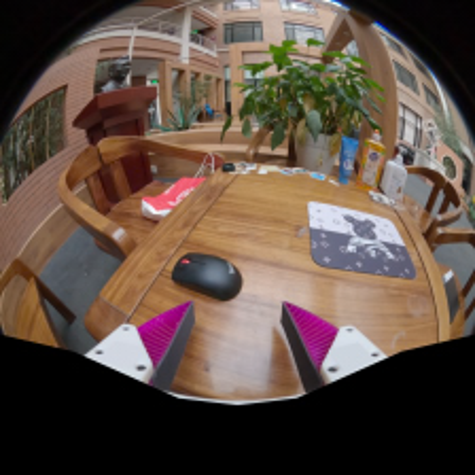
Question: Pushing it toward the image centre, which direction does the potted plant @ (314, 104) go: right or left?
Answer: left

Question: To slide the potted plant away from the centre of the photo, which side of it should you push on, right or left?
Answer: left

